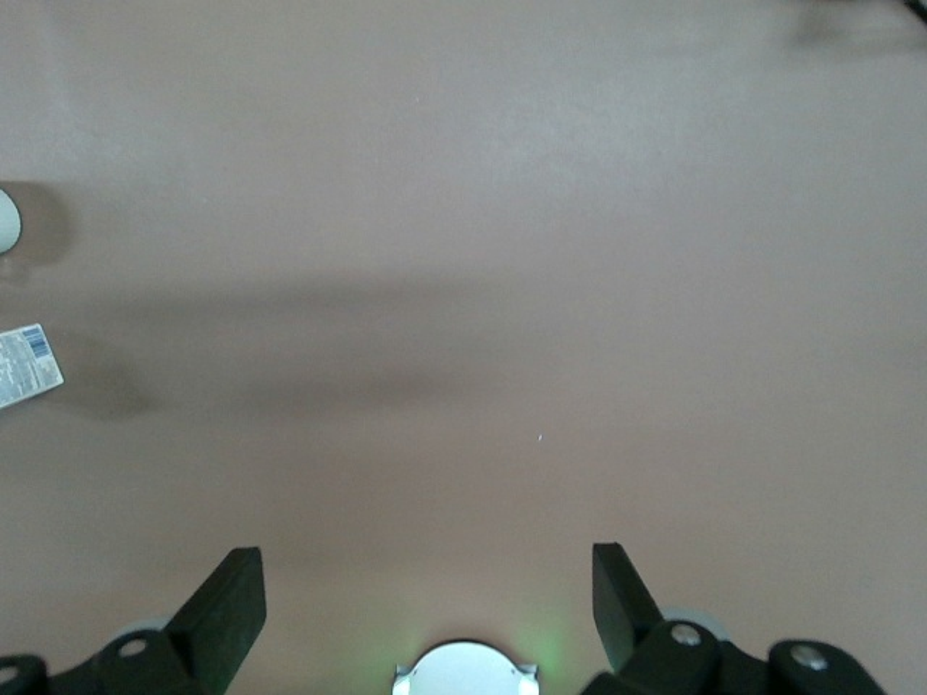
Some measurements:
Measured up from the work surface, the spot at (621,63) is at 0.000 m.
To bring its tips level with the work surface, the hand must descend 0.446 m.
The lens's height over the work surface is 0.587 m.
